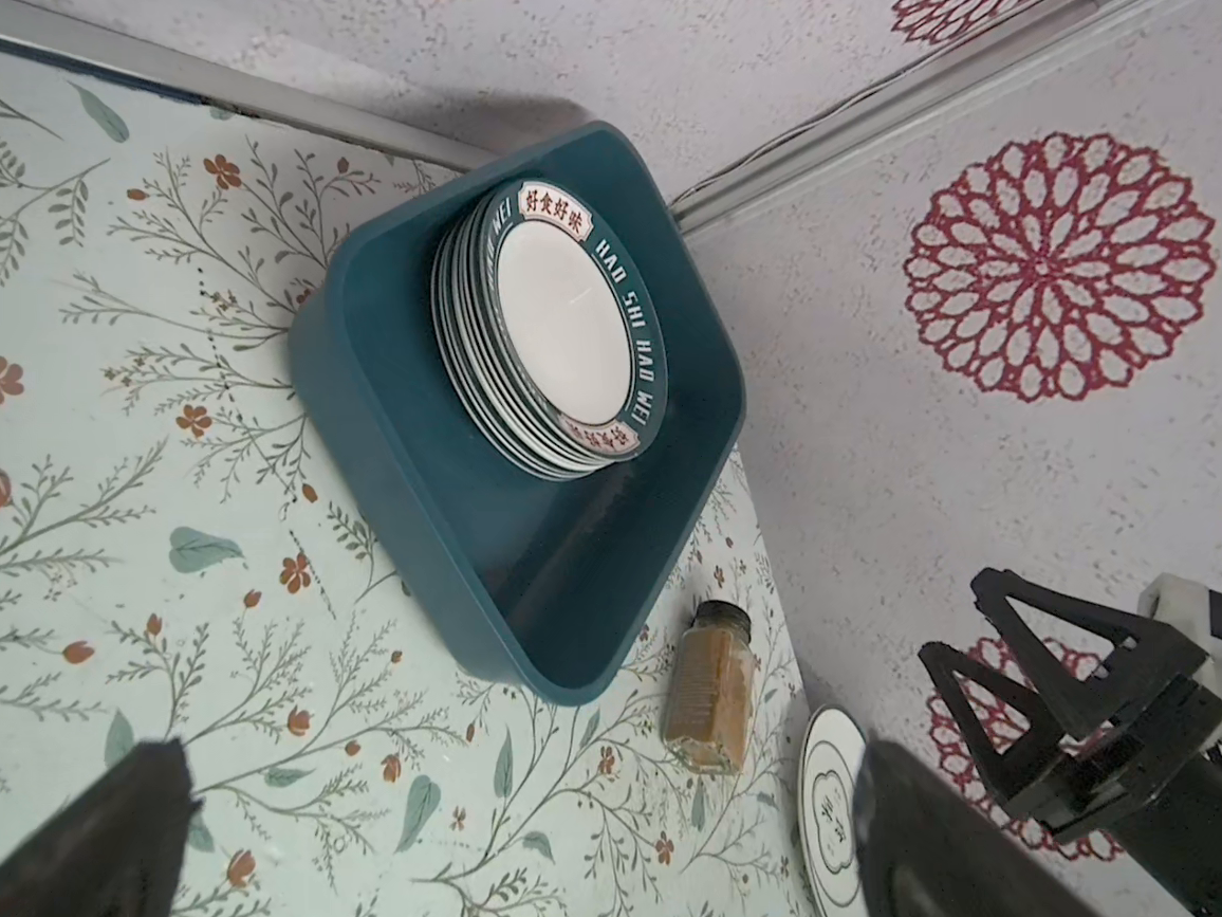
Is the amber jar narrow enough to fit in the gripper, which opens to 3.5 in? (yes/no)
Yes
The teal plastic bin located at (532,563) remains still. In the picture, must the amber jar travel down or up to get to it?
Up
